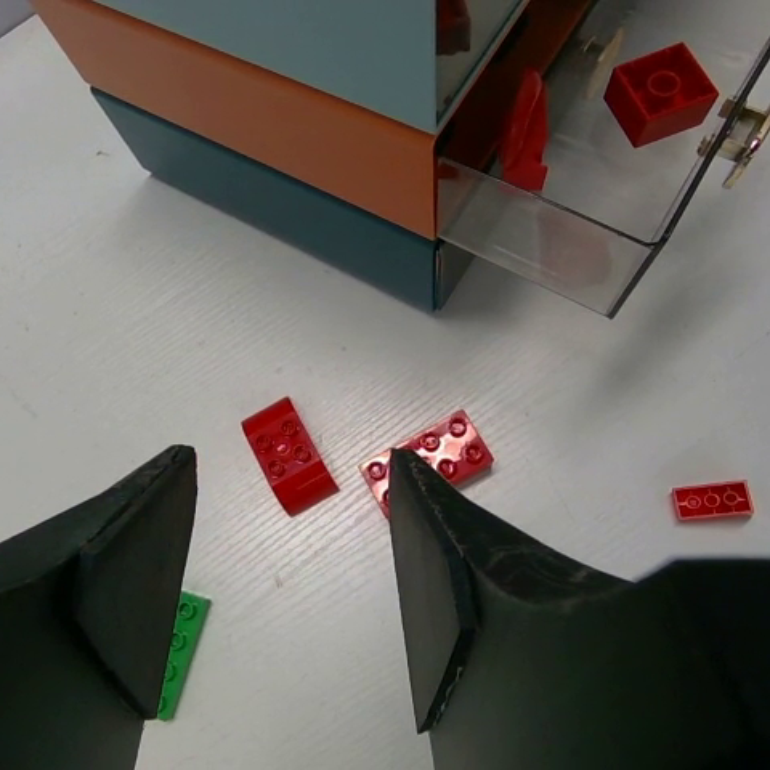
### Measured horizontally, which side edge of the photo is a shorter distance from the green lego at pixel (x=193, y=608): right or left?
left

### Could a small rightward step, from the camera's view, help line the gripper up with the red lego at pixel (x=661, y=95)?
yes

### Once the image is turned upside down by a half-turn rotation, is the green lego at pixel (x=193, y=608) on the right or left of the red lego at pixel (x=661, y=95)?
right

